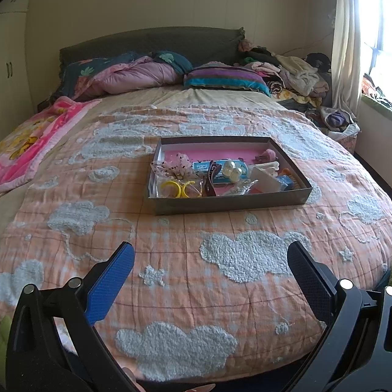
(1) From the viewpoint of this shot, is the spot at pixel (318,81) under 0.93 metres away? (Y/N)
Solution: N
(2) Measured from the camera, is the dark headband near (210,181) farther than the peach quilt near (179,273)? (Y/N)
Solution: Y
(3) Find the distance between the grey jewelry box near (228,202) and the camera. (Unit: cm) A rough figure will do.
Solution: 31 centimetres
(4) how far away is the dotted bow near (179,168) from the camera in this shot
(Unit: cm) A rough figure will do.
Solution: 36 centimetres
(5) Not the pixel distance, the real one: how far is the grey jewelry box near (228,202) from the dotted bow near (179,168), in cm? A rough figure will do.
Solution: 12 centimetres
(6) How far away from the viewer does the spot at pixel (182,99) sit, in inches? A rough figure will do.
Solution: 36 inches
